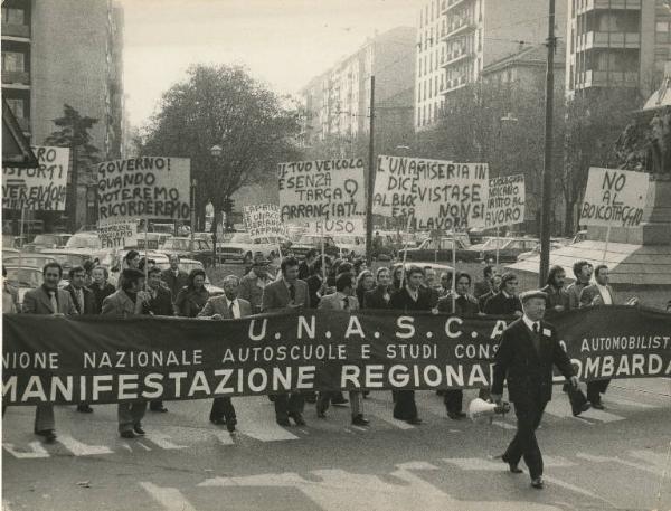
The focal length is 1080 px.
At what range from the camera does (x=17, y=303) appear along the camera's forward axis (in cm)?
1395

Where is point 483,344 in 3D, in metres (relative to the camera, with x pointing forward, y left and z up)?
(10.84, -1.49, -0.90)

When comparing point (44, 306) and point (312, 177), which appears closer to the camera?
point (44, 306)

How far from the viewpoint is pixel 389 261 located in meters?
46.2

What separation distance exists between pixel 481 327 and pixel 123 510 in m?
4.77

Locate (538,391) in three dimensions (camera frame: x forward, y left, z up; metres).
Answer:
(8.24, -1.55, -1.04)

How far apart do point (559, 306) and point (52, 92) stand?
52701mm

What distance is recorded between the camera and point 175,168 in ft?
41.5

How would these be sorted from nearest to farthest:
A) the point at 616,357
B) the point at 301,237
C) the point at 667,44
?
1. the point at 616,357
2. the point at 301,237
3. the point at 667,44

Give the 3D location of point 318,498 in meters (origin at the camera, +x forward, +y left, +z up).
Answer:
(7.55, 0.12, -1.70)

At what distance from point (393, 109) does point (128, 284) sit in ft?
224

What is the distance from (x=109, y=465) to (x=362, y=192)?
6.97m

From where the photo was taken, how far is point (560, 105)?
185ft

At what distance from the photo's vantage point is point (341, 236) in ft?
168

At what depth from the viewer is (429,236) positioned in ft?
165

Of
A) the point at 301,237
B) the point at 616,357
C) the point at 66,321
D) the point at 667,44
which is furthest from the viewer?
the point at 667,44

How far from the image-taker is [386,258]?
1845 inches

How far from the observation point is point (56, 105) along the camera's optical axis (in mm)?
60250

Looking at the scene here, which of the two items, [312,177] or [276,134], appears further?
[276,134]

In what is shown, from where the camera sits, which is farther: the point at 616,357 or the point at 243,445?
the point at 616,357

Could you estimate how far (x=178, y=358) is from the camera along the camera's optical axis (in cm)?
962

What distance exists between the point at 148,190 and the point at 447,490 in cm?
642

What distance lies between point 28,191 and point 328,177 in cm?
422
